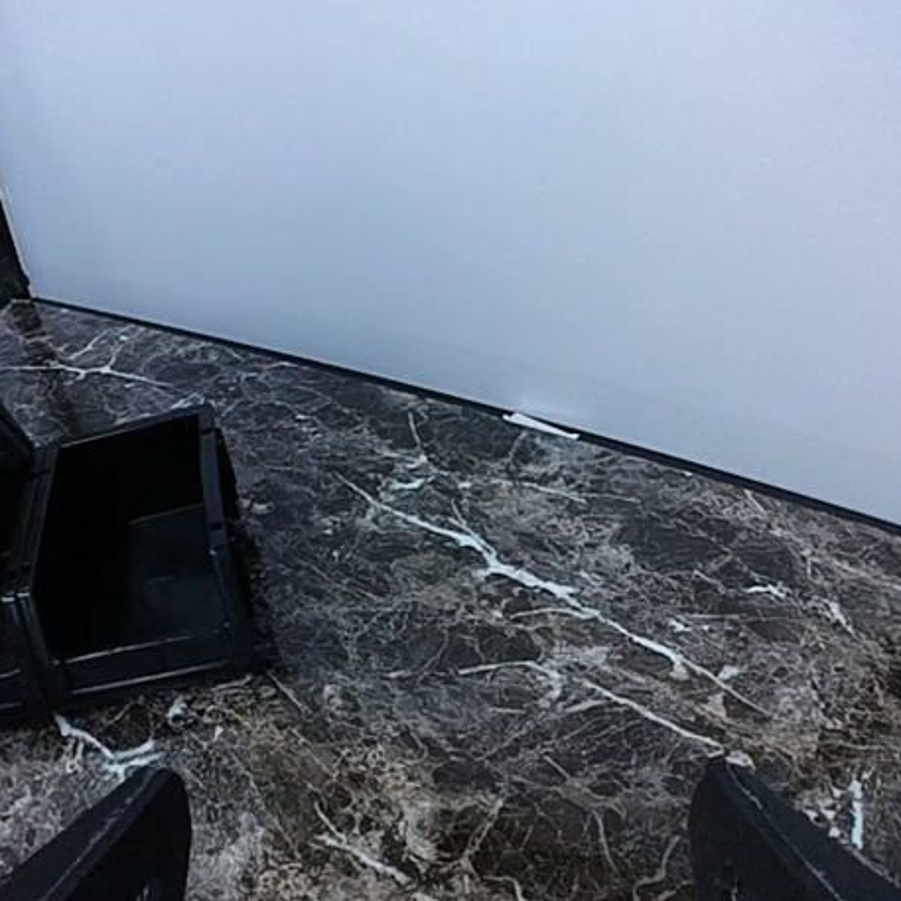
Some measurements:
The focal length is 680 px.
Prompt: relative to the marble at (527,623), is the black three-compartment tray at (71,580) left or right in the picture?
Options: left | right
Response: left

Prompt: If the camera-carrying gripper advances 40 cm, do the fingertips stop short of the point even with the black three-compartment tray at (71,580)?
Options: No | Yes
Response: No

